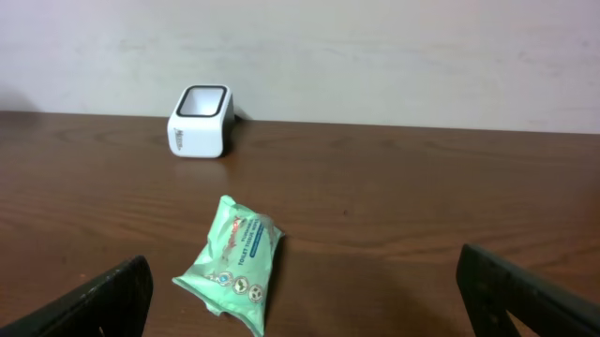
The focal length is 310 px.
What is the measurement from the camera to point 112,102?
630 mm

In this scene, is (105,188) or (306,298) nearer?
(306,298)

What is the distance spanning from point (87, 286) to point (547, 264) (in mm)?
374

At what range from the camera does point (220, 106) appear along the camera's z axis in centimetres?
48.0

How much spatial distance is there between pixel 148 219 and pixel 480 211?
39.8 centimetres

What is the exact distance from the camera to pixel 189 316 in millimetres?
256

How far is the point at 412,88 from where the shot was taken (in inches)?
21.22

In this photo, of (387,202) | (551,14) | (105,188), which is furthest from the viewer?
(551,14)

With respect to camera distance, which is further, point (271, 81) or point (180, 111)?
point (271, 81)

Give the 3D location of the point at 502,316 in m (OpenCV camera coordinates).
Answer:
(0.055, 0.040, 0.080)

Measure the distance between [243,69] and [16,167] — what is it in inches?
15.47

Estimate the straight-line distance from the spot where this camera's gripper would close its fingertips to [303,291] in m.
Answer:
0.197

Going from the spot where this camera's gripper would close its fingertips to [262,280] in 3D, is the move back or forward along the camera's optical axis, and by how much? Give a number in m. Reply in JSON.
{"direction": "forward", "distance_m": 0.160}

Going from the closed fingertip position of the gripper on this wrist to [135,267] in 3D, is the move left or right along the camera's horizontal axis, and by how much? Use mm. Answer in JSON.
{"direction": "left", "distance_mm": 47}

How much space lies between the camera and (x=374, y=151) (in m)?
0.494

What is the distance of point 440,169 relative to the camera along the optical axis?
17.48 inches

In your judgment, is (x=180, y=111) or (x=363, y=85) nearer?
(x=180, y=111)

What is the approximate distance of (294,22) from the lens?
1.669 ft

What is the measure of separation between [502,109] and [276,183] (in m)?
0.430

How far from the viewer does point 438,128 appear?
0.565 metres

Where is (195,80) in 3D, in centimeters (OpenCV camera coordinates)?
(-19.6, -16.6, 58.4)

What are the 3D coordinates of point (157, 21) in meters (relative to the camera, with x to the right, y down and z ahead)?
(-0.249, -0.260, 0.536)

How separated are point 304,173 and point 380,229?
0.475 ft

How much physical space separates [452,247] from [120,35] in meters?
0.636

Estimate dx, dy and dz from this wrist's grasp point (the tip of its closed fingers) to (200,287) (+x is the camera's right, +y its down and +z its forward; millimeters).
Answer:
(-75, 58, 138)

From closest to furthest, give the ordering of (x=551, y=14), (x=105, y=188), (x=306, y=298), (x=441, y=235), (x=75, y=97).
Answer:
(x=306, y=298) < (x=441, y=235) < (x=105, y=188) < (x=551, y=14) < (x=75, y=97)

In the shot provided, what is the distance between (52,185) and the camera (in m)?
0.423
